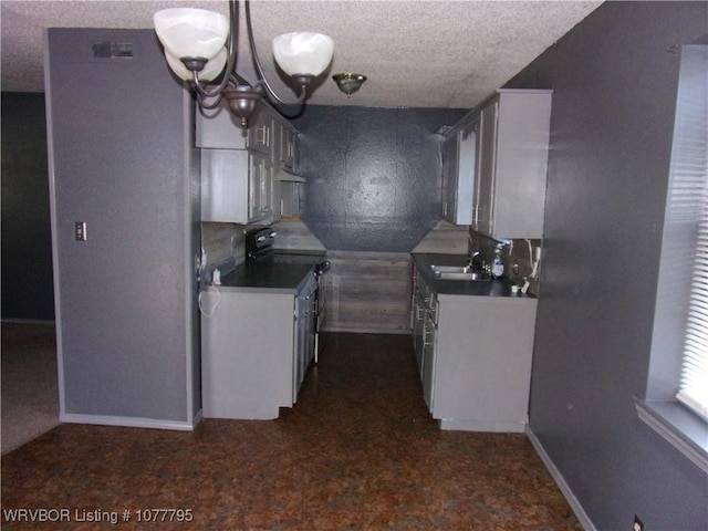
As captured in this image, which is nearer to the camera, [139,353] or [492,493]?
[492,493]

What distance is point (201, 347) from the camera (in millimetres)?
3580

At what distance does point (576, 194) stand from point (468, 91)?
2.21 m

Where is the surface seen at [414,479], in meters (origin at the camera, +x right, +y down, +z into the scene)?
(0.34, 1.19, 2.93)

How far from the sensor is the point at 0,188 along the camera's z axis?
5.82 metres

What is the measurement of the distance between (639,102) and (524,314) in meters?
1.63

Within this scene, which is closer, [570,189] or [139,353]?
[570,189]

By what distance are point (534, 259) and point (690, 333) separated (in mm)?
1576

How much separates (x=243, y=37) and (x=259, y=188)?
1083mm

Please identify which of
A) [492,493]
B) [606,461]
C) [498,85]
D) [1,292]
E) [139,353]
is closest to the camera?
[606,461]

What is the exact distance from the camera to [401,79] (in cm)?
421

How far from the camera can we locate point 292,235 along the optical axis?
5.93 m

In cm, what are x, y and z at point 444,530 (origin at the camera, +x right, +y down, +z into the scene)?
(43, 125, 248)

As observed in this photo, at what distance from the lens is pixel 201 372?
3604 mm

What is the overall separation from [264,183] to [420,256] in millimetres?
2146

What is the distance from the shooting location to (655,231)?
6.42ft

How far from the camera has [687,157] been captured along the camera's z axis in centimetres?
185

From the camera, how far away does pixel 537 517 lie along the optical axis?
260 cm

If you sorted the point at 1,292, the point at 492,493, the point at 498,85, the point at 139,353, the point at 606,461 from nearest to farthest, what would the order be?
the point at 606,461 < the point at 492,493 < the point at 139,353 < the point at 498,85 < the point at 1,292

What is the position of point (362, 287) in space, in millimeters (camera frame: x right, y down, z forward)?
(94, 243, 5926)

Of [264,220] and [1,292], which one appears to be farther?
[1,292]

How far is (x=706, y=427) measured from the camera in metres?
1.76

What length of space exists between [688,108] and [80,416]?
3744mm
